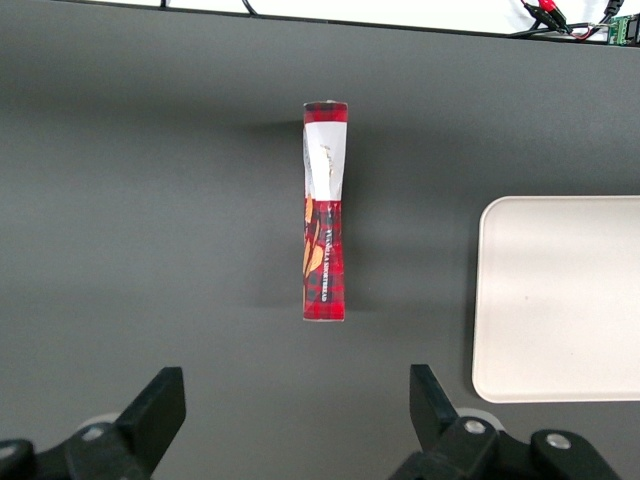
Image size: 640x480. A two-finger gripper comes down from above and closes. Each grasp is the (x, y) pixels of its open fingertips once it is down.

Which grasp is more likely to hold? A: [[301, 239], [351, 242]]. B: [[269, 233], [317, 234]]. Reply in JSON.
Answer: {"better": "A", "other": "finger_hits_object"}

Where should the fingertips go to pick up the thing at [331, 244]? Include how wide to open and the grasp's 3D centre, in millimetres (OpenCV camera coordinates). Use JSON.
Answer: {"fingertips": [[301, 214], [350, 215]], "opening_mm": 49, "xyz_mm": [3, -31, 392]}

